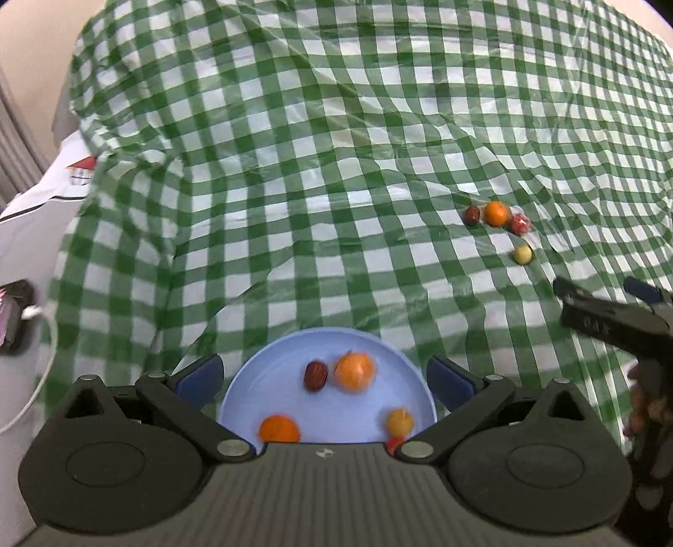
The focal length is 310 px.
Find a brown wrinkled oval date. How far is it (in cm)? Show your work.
Position in the image: (316, 369)
Edges: (312, 391), (319, 360)
Apparent size = sqrt((319 - 312)**2 + (391 - 360)**2) = 32 px
Actual size ~ 3.1 cm
Distance = focal length * actual size / apparent size = 310 * 3.1 / 32 = 30.0 cm
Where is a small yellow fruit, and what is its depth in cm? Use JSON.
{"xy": [522, 251], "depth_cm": 35.7}
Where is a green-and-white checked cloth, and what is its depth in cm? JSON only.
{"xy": [293, 160], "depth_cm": 47.0}
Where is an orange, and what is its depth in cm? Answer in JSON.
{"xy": [279, 428], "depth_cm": 25.1}
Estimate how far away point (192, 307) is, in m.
0.361
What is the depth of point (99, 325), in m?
0.255
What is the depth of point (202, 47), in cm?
36.0
